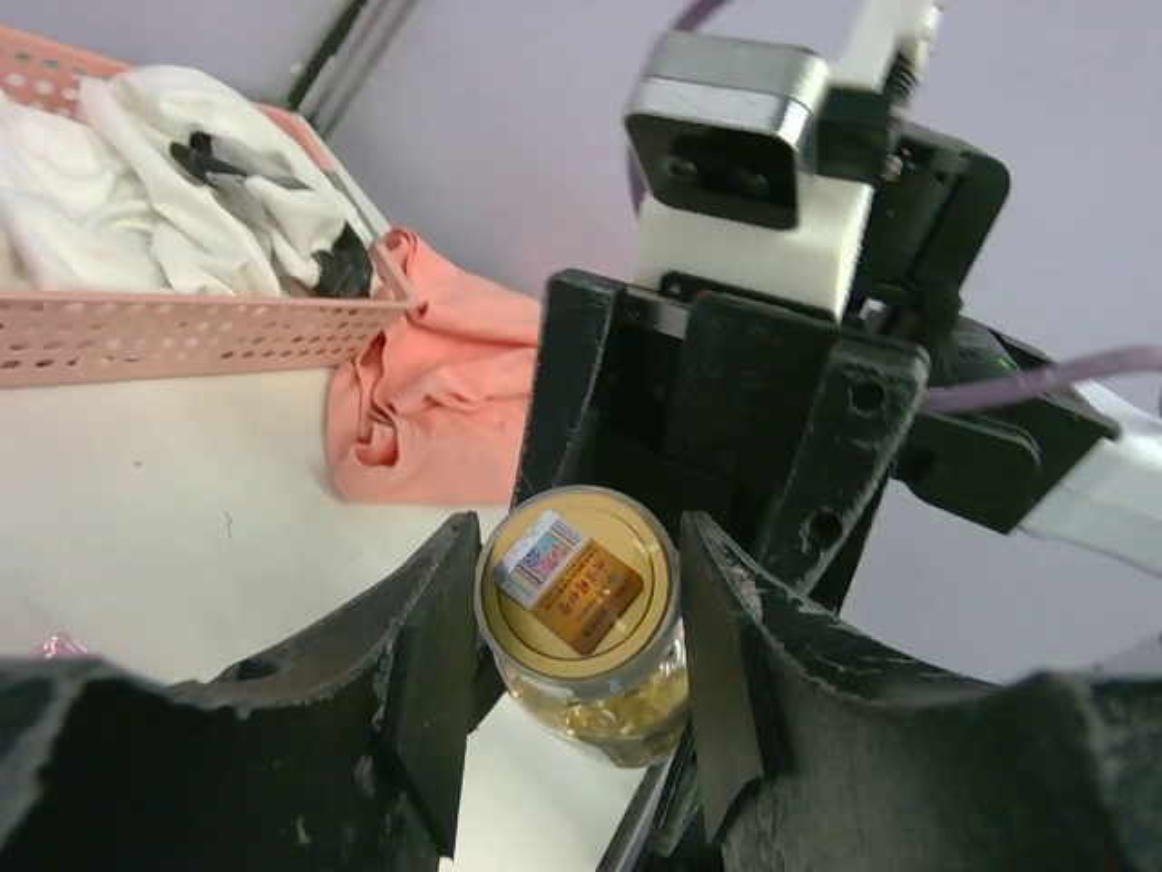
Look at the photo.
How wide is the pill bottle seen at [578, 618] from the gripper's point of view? Around 3.6 centimetres, I'd say.
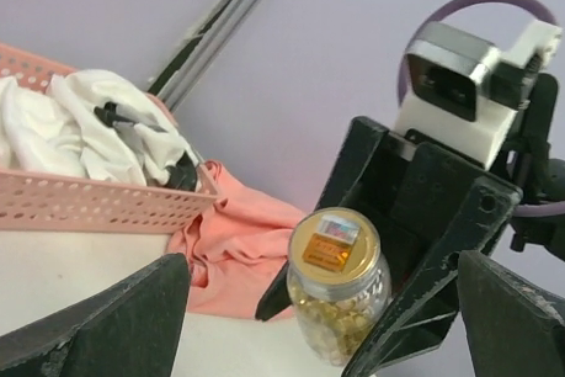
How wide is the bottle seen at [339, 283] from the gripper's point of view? Around 4.6 centimetres, I'd say.
